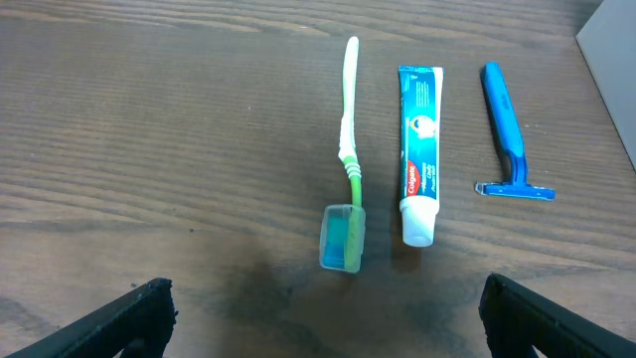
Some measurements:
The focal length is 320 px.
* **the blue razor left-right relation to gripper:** right
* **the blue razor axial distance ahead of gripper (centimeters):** 10
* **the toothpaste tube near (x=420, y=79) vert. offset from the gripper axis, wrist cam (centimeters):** up by 3
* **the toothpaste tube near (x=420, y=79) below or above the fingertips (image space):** above
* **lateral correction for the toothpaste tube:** right
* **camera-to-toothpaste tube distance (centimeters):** 23
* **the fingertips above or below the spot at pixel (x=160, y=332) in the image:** above
